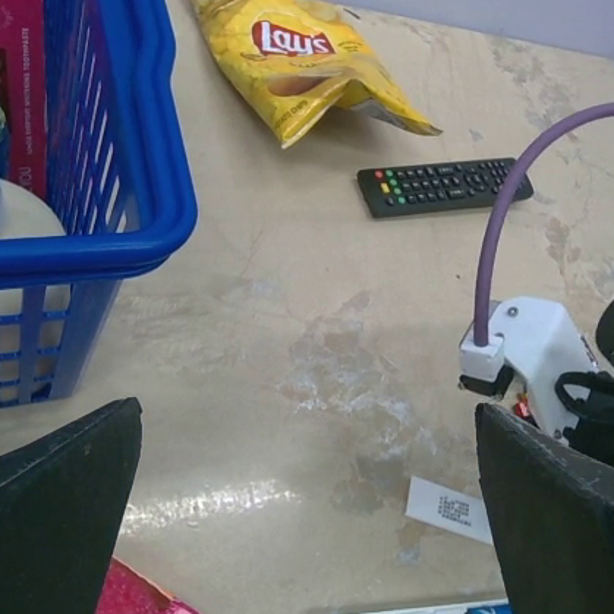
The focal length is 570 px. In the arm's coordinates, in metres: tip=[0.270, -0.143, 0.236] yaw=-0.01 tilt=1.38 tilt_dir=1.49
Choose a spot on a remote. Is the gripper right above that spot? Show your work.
Remote: pixel (397, 191)
Spot straight below the gripper: (184, 545)
Offset right in the picture ≈ 0.145 m
Offset up in the picture ≈ 0.298 m
Picture right, in the arm's axes = (cos(yaw), sin(yaw)) = (cos(-0.01), sin(-0.01)) = (1.000, -0.010)
Picture up, in the arm's axes = (-sin(yaw), cos(yaw)) = (0.010, 1.000)
Move = offset right * picture right + offset up * picture up = 0.145 * (1.000, -0.010) + 0.298 * (0.010, 1.000) = (0.148, 0.297) m
Goal = tip + move = (0.270, -0.143) + (0.148, 0.297) = (0.418, 0.154) m
Length of the move = sqrt(0.148^2 + 0.297^2) = 0.332 m
Lined up (within 0.02 m)? 0.332 >= 0.02, so no
